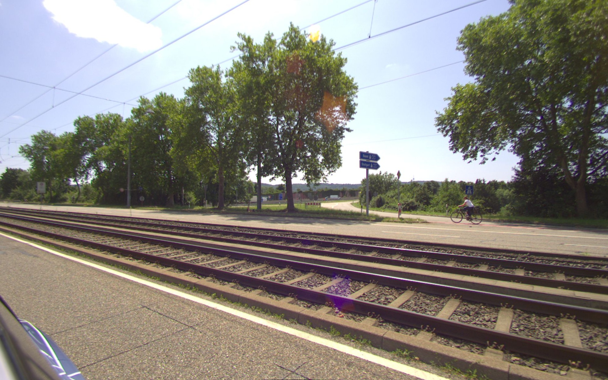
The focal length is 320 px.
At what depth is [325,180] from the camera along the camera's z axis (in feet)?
113

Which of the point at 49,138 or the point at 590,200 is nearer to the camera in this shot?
the point at 590,200

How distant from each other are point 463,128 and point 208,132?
1155 inches

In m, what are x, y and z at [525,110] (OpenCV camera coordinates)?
(17.94, -6.04, 25.06)

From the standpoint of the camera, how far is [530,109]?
22.2 m

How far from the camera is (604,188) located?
22955 millimetres

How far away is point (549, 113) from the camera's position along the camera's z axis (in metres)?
25.7

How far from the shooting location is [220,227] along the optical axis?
16653 millimetres

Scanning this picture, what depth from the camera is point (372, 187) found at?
262 feet

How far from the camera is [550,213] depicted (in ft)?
77.4

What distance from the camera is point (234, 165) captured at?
36703 millimetres

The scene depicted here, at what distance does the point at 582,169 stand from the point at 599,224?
18.6ft

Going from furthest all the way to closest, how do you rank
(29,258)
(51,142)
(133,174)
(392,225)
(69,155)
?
(51,142)
(69,155)
(133,174)
(392,225)
(29,258)

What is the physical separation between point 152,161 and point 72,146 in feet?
96.6

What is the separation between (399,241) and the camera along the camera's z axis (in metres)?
11.2

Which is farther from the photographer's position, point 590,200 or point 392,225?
point 590,200

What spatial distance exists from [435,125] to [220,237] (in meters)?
23.0

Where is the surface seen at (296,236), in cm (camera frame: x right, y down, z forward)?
(-11, 171, 1163)

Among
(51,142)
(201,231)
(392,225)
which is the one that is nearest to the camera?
(201,231)

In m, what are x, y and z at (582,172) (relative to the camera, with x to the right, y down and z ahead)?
(21.32, -1.21, 23.80)

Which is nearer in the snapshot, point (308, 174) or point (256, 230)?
point (256, 230)

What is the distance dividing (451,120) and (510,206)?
8897 millimetres

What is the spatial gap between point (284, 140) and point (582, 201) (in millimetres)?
24071
